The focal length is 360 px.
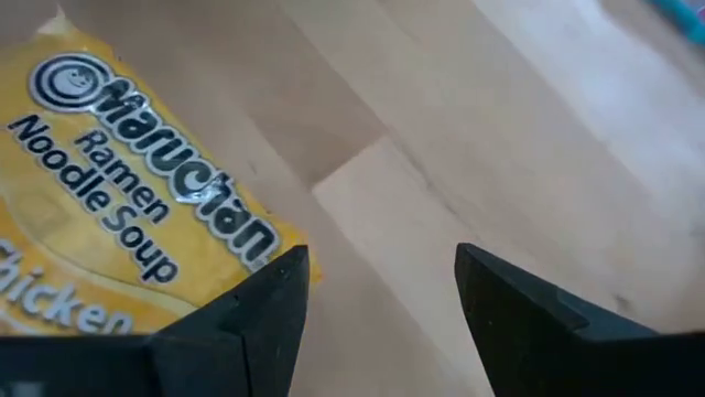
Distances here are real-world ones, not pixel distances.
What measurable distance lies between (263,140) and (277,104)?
0.058 ft

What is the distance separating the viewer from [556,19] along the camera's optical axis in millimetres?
195

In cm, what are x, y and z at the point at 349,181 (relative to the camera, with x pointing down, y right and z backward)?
(-0.7, -0.1, -14.7)

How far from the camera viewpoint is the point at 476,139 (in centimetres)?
16.4

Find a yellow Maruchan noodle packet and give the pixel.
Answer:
(110,221)

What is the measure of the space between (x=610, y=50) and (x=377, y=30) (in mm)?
134

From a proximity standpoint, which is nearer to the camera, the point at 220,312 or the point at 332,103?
the point at 220,312

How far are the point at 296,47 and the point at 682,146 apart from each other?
0.204 meters

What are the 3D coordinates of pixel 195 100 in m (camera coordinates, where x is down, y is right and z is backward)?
(-0.040, -0.064, -0.145)

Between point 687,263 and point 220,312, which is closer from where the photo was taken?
point 220,312

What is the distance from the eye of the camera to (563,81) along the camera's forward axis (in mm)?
184

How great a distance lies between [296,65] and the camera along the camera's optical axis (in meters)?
0.158

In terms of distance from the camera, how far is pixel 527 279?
0.252 ft

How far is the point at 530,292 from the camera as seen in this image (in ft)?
0.233

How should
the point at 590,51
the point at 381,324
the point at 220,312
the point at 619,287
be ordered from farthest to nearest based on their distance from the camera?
the point at 590,51
the point at 619,287
the point at 381,324
the point at 220,312

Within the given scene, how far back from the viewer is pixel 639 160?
0.179m

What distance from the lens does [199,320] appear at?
2.41 inches
